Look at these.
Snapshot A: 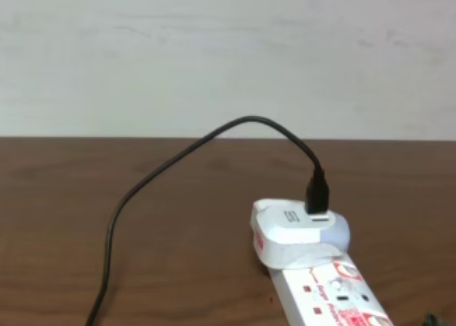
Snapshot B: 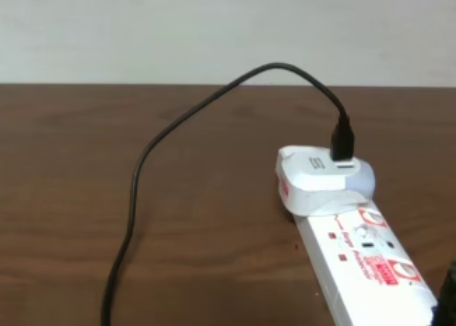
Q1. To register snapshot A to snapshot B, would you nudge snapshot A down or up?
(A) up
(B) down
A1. A

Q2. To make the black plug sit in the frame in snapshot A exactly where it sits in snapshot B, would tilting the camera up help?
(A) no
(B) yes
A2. A

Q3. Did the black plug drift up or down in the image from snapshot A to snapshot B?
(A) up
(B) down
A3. A

